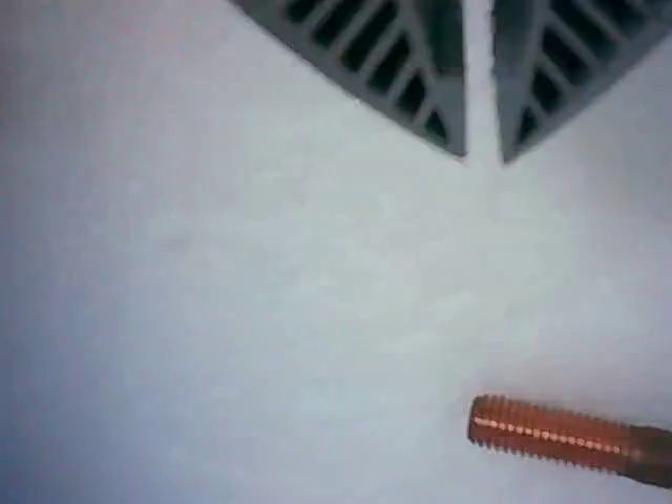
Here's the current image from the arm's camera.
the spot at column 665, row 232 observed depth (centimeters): 21.9
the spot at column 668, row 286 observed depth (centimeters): 21.3
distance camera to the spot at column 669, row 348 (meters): 0.205
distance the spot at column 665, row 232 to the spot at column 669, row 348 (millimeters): 52
